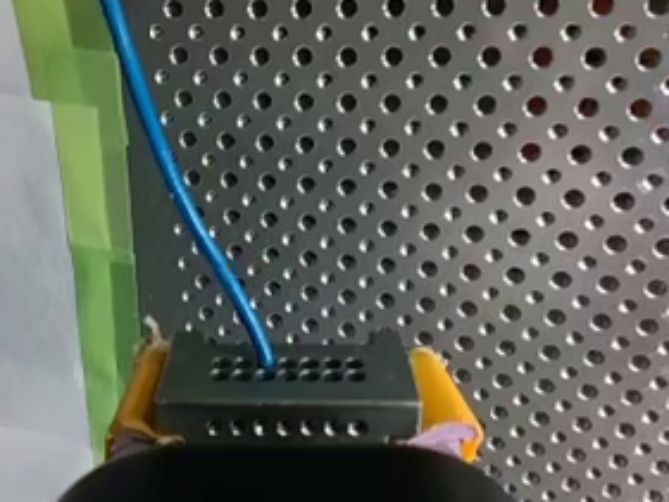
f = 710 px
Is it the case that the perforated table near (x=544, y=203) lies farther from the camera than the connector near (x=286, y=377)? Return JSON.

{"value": true}

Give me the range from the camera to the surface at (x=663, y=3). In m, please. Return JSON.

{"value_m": 0.287}

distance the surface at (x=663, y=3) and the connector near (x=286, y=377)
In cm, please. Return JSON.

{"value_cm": 24.7}

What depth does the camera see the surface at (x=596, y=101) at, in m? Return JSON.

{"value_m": 0.307}

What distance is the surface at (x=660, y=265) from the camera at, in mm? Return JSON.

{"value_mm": 331}

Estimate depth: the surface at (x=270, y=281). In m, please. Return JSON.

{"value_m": 0.378}

